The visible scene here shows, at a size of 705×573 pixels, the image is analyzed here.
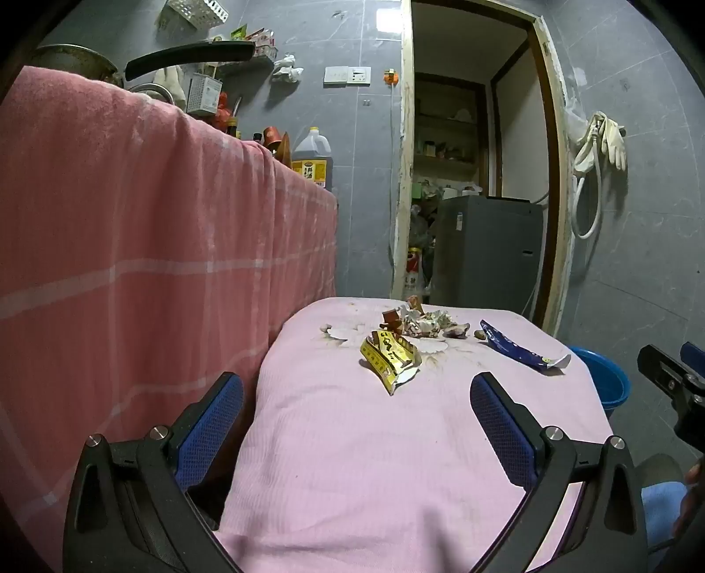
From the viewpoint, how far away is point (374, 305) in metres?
0.519

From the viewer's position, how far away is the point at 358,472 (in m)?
0.165

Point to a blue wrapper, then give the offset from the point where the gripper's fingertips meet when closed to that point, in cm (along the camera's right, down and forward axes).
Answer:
(517, 351), offset (22.3, 3.9, 18.5)

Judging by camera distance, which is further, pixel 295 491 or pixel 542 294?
pixel 542 294

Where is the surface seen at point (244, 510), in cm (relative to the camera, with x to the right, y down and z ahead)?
(-7.2, 14.0, 12.5)

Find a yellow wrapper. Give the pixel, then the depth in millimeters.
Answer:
(390,355), 295 millimeters

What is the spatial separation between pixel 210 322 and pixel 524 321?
52.8 centimetres

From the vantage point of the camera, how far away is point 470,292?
1.304 m

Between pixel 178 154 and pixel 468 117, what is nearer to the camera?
pixel 178 154

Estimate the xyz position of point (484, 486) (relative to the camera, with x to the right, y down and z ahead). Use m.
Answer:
(0.092, 0.134, 0.139)

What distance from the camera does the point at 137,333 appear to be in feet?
0.478

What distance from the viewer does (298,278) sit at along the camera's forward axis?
0.509 meters

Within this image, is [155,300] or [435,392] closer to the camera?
[155,300]

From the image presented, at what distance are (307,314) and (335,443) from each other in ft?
0.934

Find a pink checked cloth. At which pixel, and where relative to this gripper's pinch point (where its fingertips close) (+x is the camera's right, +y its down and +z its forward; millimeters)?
(154, 243), offset (-135, -71, 13)

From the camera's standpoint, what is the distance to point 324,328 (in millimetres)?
388

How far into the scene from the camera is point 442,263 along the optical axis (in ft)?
5.209

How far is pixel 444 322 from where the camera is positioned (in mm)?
437

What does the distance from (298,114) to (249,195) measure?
800mm

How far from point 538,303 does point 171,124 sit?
1.350 metres

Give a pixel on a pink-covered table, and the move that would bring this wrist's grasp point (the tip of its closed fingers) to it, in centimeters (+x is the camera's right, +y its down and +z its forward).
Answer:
(353,463), offset (-0.1, 8.8, 4.3)

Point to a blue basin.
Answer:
(604, 379)
